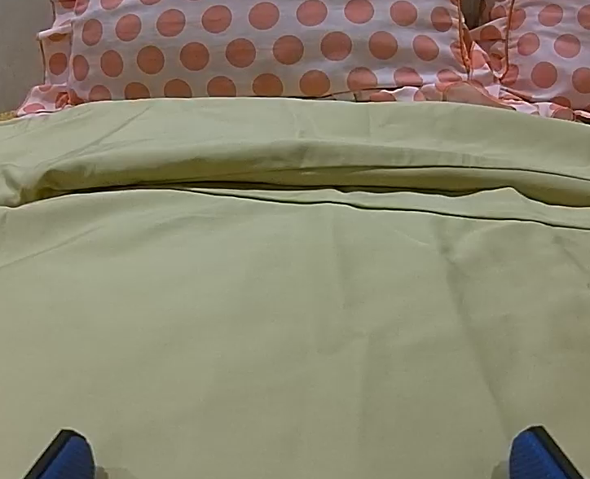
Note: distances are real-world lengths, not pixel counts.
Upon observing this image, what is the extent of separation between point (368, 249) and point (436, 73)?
0.34m

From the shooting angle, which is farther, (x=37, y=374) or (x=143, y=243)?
(x=143, y=243)

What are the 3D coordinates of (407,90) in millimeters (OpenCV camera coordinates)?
(104, -142, 450)

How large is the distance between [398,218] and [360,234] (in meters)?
0.02

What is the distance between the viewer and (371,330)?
154 mm

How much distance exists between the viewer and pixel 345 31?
17.52 inches

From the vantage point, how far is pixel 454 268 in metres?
0.18

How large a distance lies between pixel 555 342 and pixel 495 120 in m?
0.21

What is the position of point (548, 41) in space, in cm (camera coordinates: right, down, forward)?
(26.2, -21.6, 45.1)

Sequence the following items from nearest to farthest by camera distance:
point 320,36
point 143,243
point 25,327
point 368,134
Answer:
point 25,327, point 143,243, point 368,134, point 320,36

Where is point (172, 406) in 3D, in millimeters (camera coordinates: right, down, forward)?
(-34, 45, 128)

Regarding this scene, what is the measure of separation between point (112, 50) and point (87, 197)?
0.29 metres

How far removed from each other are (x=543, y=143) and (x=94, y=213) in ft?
0.89

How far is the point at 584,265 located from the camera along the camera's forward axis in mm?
183

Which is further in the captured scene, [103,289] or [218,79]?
[218,79]

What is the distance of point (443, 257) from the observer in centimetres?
18.7

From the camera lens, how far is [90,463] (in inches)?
3.93

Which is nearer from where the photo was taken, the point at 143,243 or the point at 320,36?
the point at 143,243

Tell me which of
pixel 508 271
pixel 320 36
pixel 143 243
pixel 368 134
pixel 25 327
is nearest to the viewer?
pixel 25 327

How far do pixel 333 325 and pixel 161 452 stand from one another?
69 mm

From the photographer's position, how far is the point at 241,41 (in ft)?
1.48

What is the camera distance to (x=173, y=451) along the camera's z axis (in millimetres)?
113

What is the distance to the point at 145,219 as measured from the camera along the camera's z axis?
0.22 meters
